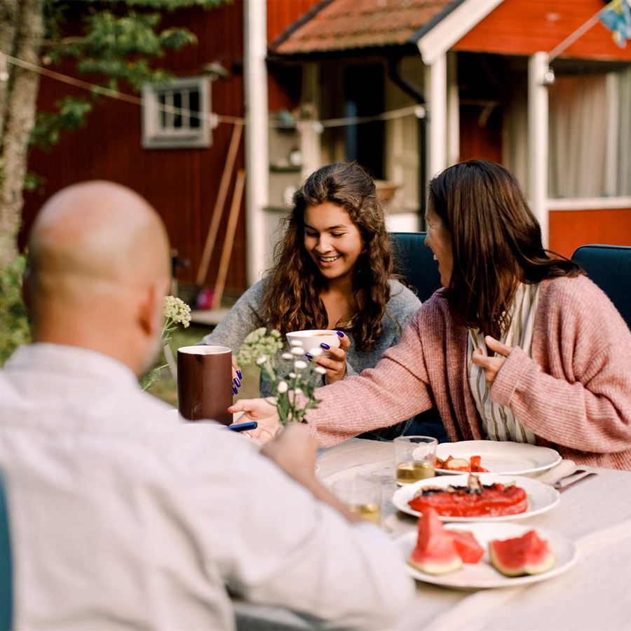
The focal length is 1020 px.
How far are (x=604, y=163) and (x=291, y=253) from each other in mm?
9274

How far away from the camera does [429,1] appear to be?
10.5 metres

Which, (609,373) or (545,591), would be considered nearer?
(545,591)

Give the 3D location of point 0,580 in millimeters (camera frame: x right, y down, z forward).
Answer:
(-402, 337, 1298)

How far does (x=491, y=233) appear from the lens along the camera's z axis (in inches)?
108

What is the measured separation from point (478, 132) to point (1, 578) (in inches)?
455

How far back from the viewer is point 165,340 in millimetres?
2938

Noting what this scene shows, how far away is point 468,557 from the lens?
1772 mm

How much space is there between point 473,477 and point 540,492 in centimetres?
16

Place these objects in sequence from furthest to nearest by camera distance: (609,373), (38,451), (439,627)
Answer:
(609,373), (439,627), (38,451)

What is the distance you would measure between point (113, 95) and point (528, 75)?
4.77m

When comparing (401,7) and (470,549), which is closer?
(470,549)

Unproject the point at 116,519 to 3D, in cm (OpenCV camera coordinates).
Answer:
(-23, 24, 120)

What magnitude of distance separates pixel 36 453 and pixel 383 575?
48cm

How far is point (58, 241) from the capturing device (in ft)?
4.29

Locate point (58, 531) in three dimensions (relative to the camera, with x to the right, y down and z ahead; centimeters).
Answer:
(-30, 26, 121)

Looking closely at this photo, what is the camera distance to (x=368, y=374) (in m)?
2.99

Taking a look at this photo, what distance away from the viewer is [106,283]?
130cm

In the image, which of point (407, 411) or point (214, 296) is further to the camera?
point (214, 296)

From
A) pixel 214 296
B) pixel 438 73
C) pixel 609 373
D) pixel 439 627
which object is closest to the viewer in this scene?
pixel 439 627

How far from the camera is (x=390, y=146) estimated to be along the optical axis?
11789mm

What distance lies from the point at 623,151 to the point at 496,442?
1030 cm

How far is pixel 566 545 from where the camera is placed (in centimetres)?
181
